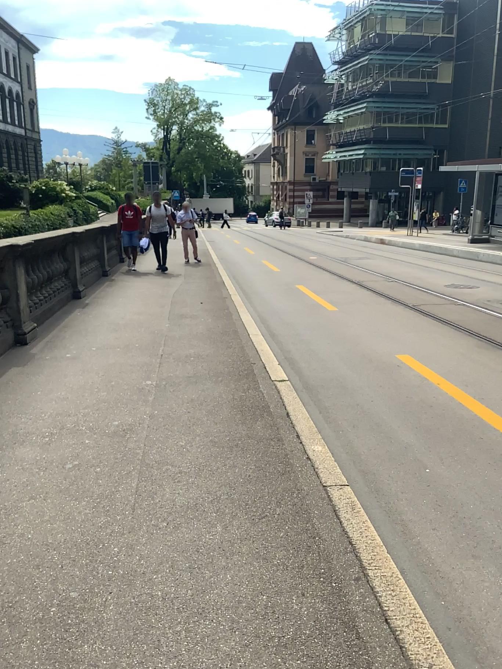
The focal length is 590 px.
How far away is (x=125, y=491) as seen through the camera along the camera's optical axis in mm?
2940

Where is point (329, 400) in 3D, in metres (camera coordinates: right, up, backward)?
(0.60, -0.51, -4.53)

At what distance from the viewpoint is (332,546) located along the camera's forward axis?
2532 mm

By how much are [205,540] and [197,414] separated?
57.8 inches

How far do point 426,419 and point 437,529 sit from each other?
1.41 metres

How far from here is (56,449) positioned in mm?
3359

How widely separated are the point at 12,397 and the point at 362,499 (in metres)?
2.59

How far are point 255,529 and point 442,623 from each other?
2.76 feet

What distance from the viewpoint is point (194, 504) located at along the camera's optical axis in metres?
2.85

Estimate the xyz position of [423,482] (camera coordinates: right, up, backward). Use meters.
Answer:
(0.97, -0.83, -3.32)

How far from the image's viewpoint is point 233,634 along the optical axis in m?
2.02

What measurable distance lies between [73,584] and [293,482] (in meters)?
1.26

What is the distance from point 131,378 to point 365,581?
2.80m

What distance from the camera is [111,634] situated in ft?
6.57

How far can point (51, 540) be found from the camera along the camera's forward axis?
250 cm

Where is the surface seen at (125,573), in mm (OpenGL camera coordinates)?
(-491, -938, -2312)

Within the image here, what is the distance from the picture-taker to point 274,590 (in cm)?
225

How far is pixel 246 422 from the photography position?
386 centimetres
